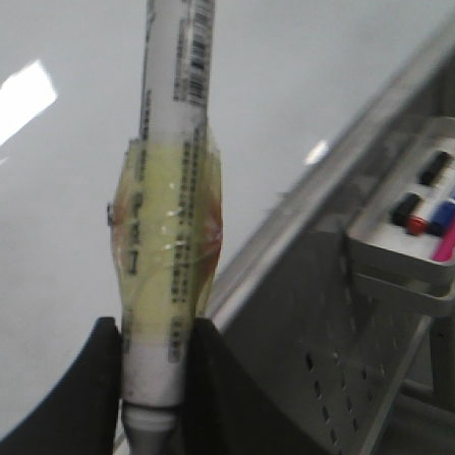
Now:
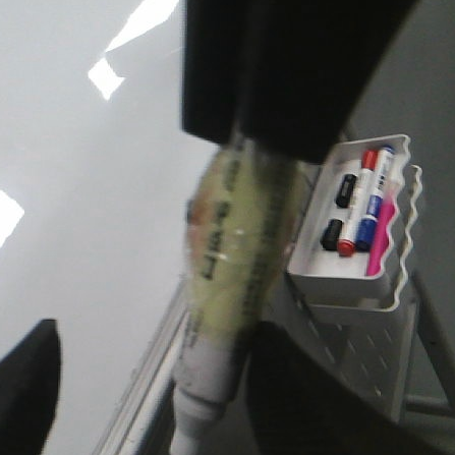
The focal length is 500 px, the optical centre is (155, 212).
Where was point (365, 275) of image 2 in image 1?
[431, 258]
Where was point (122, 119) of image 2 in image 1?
[243, 13]
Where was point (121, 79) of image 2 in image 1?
out of view
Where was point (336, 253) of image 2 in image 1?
[403, 229]
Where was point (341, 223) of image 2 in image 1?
[418, 199]
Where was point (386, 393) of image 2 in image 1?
[388, 374]
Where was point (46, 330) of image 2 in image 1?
on the gripper
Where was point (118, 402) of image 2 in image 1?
hidden
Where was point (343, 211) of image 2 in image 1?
[424, 188]
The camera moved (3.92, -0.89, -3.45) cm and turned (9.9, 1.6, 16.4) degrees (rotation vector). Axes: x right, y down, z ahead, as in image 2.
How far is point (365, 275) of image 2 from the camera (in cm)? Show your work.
Same point in image 1: (431, 258)
Lens distortion: small
With the camera's turn undone = (431, 258) rotated by (-9.9, -1.6, -16.4) degrees = (432, 265)
Disparity in x = 432 - 365 = 67 px
Pixels from centre = 432 - 155 = 277 px
Depth = (focal length * move right - pixels from centre * move ahead) / disparity = (500 * 3.92 - 277 * (-3.45)) / 67 = (1960 - (-955.65)) / 67 = 2915.65 / 67 = 43.5 cm
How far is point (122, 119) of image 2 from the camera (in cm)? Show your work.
Same point in image 1: (243, 13)
Lens distortion: small
With the camera's turn undone = (243, 13) rotated by (-9.9, -1.6, -16.4) degrees = (180, 93)
Disparity in x = 180 - 122 = 58 px
Pixels from centre = 180 - 155 = 25 px
Depth = (focal length * move right - pixels from centre * move ahead) / disparity = (500 * 3.92 - 25 * (-3.45)) / 58 = (1960 - (-86.25)) / 58 = 2046.25 / 58 = 35.3 cm
